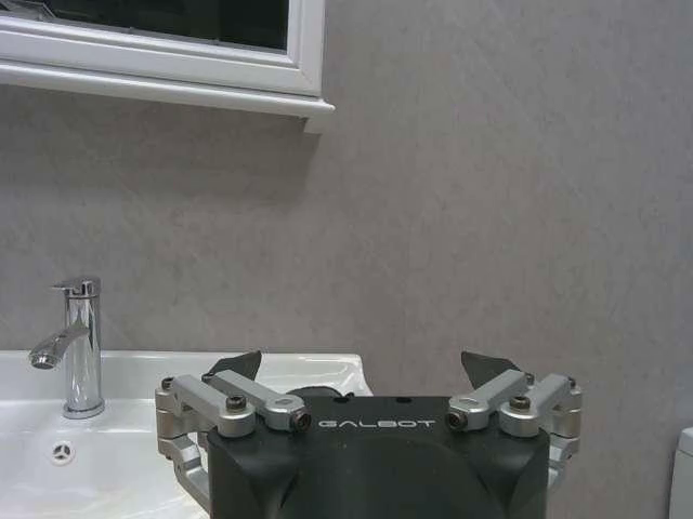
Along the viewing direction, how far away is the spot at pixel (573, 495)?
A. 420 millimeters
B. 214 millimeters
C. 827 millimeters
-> C. 827 millimeters
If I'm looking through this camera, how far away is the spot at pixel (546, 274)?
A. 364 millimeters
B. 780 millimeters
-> B. 780 millimeters
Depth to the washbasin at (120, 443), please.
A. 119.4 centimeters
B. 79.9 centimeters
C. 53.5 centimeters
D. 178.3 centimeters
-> C. 53.5 centimeters
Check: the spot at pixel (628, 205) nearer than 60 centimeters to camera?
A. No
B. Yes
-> A. No
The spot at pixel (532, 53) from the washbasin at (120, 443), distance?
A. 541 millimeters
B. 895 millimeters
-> B. 895 millimeters
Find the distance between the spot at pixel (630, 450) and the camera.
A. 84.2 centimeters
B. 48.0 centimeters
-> A. 84.2 centimeters
